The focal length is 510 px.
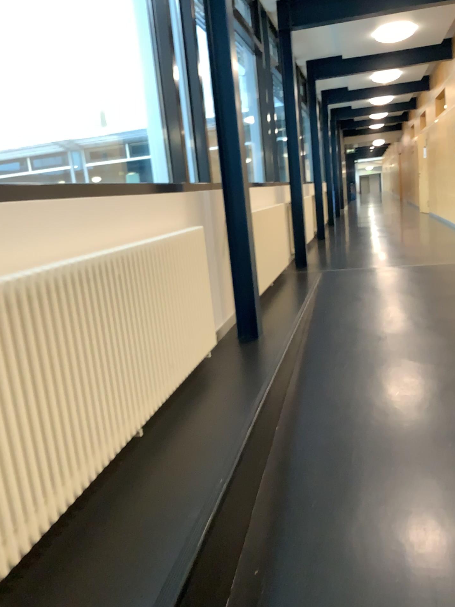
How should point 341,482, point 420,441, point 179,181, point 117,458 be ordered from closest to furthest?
point 117,458, point 341,482, point 420,441, point 179,181

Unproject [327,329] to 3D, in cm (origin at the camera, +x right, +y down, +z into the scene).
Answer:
(81, 21, 415)

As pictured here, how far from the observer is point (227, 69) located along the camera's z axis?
3.26m

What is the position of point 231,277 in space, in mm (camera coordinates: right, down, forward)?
(30, -187, 3592)

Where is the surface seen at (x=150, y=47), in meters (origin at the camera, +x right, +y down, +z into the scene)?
(-0.46, -1.54, 3.05)

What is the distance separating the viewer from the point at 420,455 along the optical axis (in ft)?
8.00

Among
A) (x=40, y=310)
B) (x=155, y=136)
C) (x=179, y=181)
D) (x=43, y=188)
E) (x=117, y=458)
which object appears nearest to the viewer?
(x=40, y=310)

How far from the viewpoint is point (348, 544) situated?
6.46 feet

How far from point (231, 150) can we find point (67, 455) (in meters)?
2.39

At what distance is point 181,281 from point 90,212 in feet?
2.52

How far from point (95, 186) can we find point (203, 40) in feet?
6.54

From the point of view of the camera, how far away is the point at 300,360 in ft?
11.9

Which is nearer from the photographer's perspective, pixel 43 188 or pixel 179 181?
pixel 43 188

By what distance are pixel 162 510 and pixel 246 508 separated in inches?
15.1

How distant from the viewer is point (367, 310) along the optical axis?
4513 mm

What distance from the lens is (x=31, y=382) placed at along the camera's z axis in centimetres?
146

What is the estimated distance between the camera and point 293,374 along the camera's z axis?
3.32m

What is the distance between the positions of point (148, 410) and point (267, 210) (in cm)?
313

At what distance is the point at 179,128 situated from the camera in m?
3.41

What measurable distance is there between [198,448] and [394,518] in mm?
832

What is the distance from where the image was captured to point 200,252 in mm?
2990

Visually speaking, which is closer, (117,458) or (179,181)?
(117,458)

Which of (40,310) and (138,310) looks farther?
(138,310)
